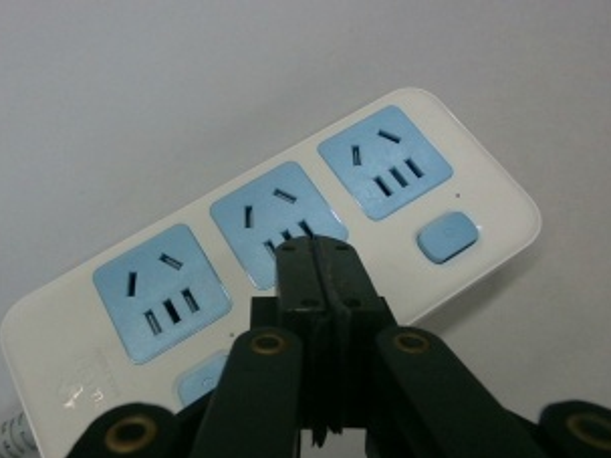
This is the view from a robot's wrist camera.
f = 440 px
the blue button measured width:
0.5 inches
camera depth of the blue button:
5.3 inches
